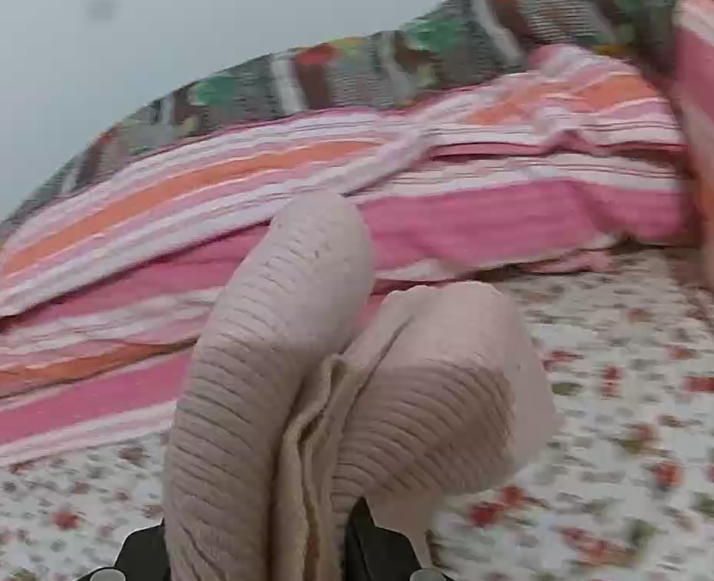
> Compared with the surface at column 132, row 415, is the surface at column 207, row 461 closer to the camera? True or false?
True.
> What's the depth of the surface at column 547, row 78 in this frame?
45.7 centimeters.
> From where the camera is, is the folded pink knit garment @ column 280, row 386 the more distant one compared to the surface at column 91, row 441? True or false?
False.
> How far back from the lens is the surface at column 614, row 497?
24.9 centimeters.
> Quick one: depth of the surface at column 270, row 473?
7.6 centimeters.
> Roughly how far is the folded pink knit garment @ column 280, row 386 from the surface at column 614, row 497 in the actual scene?
27.1 centimeters.
> Is the surface at column 237, row 74 less than 120 centimeters away from where the picture was taken? True or false?
True.
